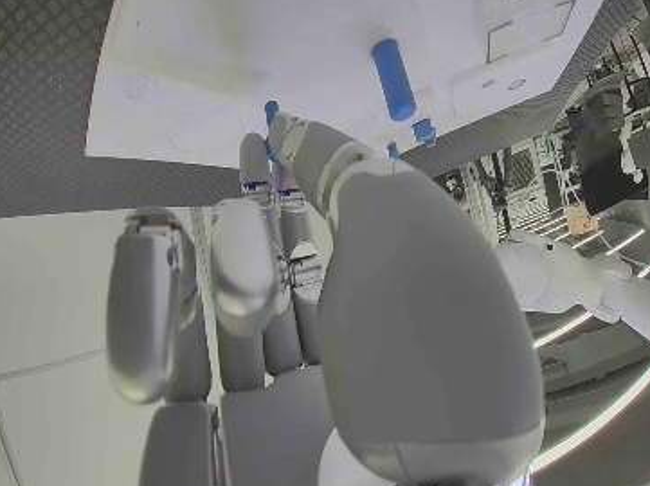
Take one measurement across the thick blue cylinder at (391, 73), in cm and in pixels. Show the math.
Actual span ≈ 4.2 cm
Endpoints: (383, 42), (405, 120)
Span in the image = √((405 − 383)² + (120 − 42)²) = 81 px
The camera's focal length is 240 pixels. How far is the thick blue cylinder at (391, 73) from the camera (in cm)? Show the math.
Distance = focal length × actual span ÷ span in the image = 240 × 4.2 ÷ 81 = 12.4 cm
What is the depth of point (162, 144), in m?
0.16
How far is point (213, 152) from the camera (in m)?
0.20
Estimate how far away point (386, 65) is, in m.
0.13
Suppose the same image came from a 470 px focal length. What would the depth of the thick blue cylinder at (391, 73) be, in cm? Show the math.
Distance = focal length × actual span ÷ span in the image = 470 × 4.2 ÷ 81 = 24.4 cm
